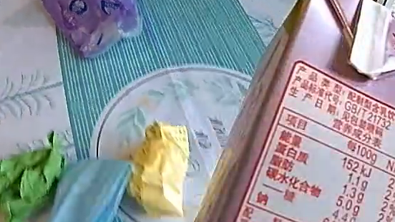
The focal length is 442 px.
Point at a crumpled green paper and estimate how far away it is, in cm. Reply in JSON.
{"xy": [18, 180], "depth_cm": 33.0}
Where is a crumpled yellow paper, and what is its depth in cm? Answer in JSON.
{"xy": [161, 175], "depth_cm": 34.4}
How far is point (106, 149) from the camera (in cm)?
40.0
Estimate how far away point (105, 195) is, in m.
0.34
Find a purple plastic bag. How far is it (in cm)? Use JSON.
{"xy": [91, 3], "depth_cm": 46.3}
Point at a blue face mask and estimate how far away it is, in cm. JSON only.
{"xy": [89, 204], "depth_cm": 33.5}
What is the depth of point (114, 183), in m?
0.34
